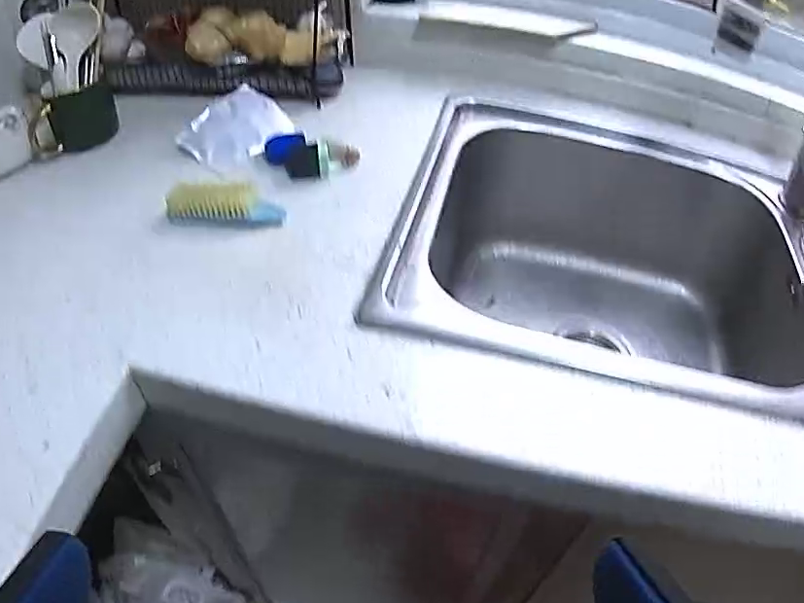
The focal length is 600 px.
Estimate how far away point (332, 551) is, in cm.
65.3
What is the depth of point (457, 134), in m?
0.642
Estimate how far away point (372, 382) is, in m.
0.418
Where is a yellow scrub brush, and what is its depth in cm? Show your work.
Position in the image: (190, 201)
Endpoints: (166, 204), (276, 204)
Size in the image = 276 - 166 = 110 px
Actual size ≈ 10.5 cm
Depth = focal length * actual size / size in the image = 600 * 10.5 / 110 = 57.3 cm
